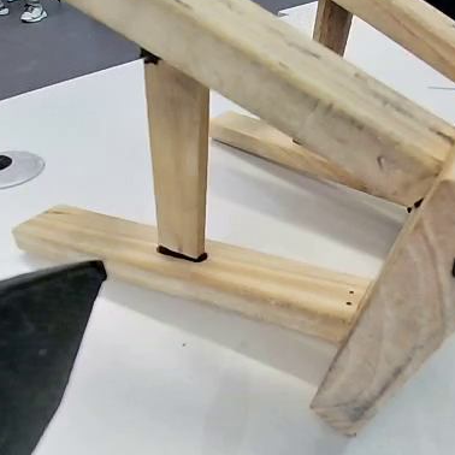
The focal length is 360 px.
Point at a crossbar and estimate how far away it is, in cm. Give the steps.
Position in the image: (179, 155)
Opposite edges: (152, 160), (207, 160)
Size in the image = 207 - 152 = 55 px
True size ≈ 2.9 cm
Distance from the camera = focal length × true size / size in the image = 360 × 2.9 / 55 = 19.0 cm
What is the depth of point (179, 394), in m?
0.19
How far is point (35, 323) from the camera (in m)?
0.07
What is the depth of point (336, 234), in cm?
28.6
